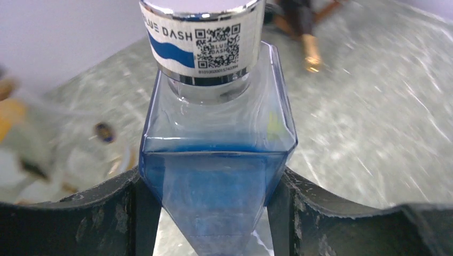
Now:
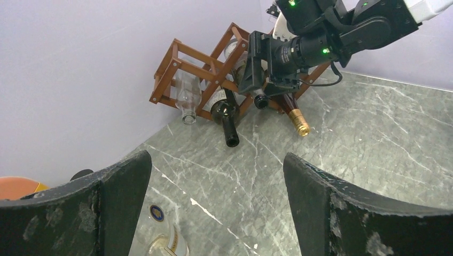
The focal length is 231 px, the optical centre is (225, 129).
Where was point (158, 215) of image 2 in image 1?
[107, 135]
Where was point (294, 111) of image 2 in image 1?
[307, 37]
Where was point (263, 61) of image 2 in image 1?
out of view
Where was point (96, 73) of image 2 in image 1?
out of view
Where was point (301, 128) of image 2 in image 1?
[310, 61]
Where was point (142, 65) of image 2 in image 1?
out of view
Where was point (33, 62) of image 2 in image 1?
out of view
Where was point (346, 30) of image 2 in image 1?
moved
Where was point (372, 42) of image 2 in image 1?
moved
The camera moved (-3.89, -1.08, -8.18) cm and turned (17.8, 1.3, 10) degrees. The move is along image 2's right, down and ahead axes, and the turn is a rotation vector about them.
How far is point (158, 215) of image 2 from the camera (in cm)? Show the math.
Same point in image 1: (107, 135)
Lens distortion: small
Without the rotation = (107, 135) rotated by (-17.8, -1.3, -10) degrees = (101, 234)
Shift in x = 101 - 158 = -57 px
Pixels from centre = 101 - 225 = -124 px
Depth = (focal length * move right - pixels from centre * move ahead) / shift = (231 * (-3.89) - (-124) * (-8.18)) / (-57) = (-898.59 - 1014.32) / (-57) = -1912.91 / (-57) = 33.6 cm
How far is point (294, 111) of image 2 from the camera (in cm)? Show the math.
Same point in image 1: (307, 37)
Lens distortion: small
Without the rotation = (307, 37) rotated by (-17.8, -1.3, -10) degrees = (285, 102)
Shift in x = 285 - 294 = -9 px, too small to triangulate
Estimated depth: about 52.9 cm
